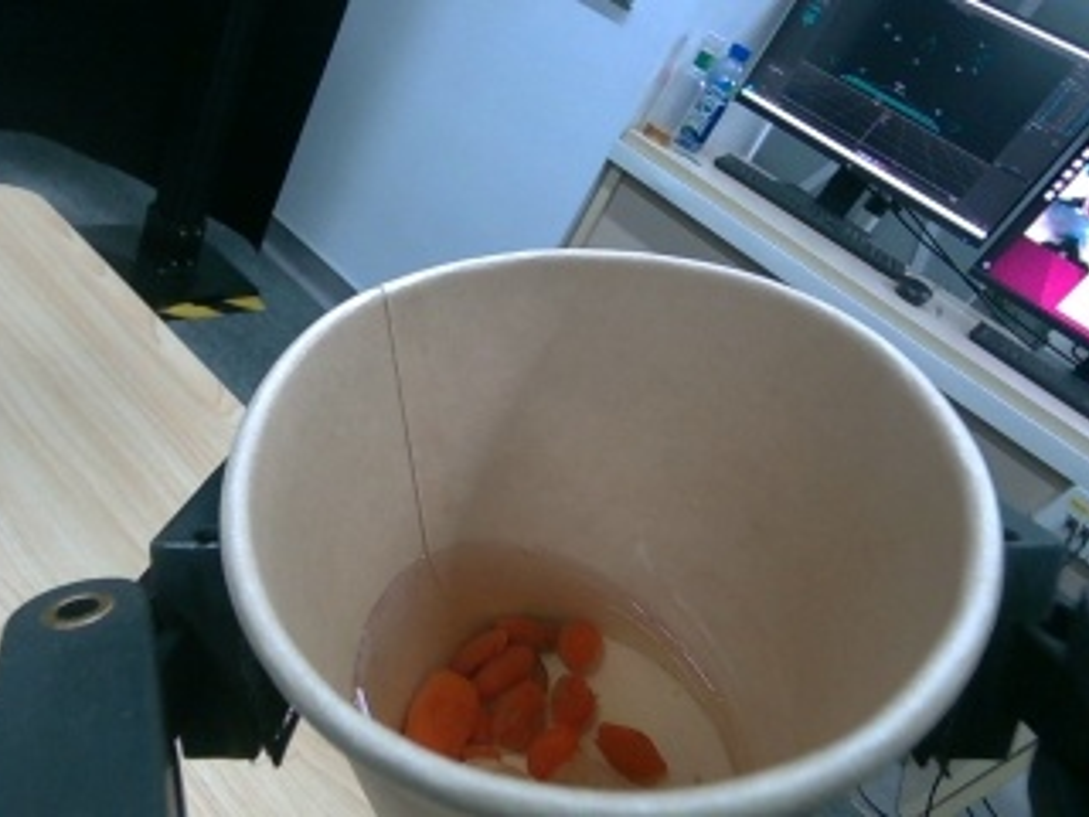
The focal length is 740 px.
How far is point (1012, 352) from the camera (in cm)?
123.6
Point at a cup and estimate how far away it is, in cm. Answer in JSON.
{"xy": [604, 393], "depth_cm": 11.4}
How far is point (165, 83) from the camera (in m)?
1.569
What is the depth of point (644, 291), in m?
0.101
